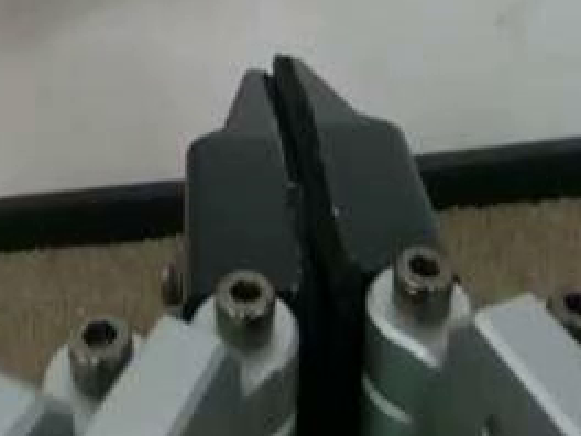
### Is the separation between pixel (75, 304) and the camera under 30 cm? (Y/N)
N

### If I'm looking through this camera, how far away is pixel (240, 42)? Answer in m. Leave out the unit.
0.513

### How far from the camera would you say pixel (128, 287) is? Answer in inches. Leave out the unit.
23.9

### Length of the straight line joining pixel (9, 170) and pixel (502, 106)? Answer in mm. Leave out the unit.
398

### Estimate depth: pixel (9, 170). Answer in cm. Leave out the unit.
57.1

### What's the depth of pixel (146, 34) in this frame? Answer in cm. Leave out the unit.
49.8

